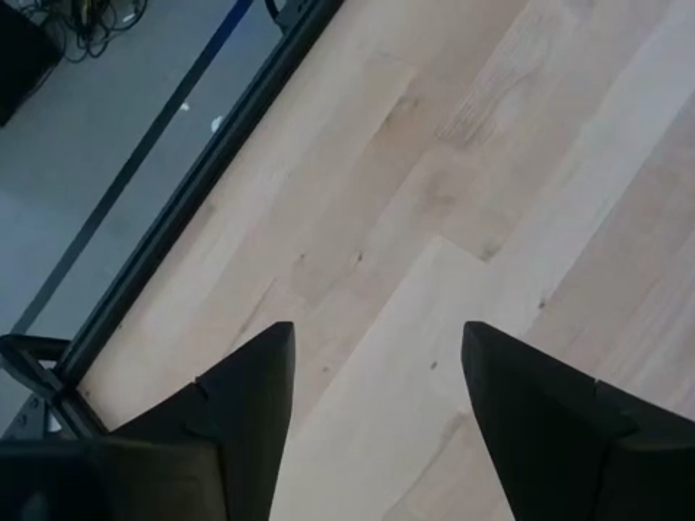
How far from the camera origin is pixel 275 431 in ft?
0.279

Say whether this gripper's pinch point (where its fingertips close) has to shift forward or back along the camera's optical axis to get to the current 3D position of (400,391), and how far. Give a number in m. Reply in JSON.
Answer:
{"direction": "forward", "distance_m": 0.230}

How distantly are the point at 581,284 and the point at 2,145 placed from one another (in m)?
2.451

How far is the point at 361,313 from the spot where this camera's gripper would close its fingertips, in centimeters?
25.6

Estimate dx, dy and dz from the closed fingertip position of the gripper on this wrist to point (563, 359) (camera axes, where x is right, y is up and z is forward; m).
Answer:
(0.134, -0.045, 0.199)

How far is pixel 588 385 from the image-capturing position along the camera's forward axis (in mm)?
73

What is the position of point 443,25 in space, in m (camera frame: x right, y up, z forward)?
(0.082, 0.202, 0.403)

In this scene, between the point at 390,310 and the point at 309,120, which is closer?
the point at 390,310

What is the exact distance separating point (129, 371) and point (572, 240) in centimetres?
38.9

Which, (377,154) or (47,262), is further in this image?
(47,262)

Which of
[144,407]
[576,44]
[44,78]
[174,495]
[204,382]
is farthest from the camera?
[44,78]

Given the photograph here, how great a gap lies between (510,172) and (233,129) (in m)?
0.250

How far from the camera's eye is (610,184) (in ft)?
1.070

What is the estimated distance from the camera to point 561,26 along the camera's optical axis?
14.45 inches

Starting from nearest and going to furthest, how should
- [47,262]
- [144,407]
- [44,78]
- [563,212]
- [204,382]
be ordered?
[204,382] → [563,212] → [144,407] → [47,262] → [44,78]

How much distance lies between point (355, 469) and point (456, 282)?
6.07 inches

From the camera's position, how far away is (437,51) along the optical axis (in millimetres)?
399

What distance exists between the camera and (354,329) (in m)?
0.363

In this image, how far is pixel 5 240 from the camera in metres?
1.859

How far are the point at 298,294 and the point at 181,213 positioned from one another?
0.477 ft

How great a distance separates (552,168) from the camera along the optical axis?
34.2 cm

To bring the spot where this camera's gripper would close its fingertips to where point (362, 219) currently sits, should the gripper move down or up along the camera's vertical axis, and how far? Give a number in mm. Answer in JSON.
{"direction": "up", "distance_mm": 54}

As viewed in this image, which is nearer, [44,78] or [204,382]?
[204,382]

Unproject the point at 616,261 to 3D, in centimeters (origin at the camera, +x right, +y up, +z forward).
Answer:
(17.8, -0.1, 31.3)

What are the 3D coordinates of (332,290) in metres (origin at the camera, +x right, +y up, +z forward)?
(-0.013, -0.024, 0.378)

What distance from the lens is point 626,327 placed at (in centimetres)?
30.1

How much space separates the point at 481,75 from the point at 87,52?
2131mm
